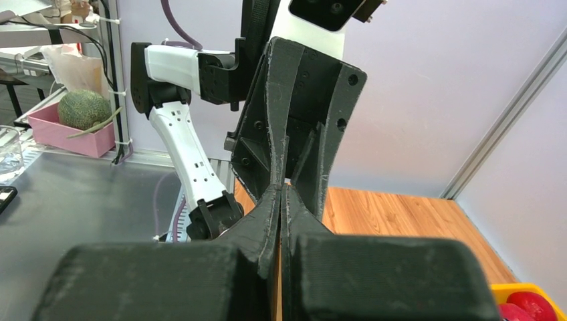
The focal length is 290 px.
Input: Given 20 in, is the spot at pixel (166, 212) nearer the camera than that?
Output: No.
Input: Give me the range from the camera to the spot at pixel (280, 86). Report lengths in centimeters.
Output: About 18.5 cm.
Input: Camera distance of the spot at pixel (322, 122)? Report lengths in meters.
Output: About 0.198 m.
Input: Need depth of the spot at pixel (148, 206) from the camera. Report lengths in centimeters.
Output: About 63.3 cm.
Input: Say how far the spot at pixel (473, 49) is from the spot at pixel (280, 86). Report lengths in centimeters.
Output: About 72.6 cm.
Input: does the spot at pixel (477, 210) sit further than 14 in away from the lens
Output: Yes.
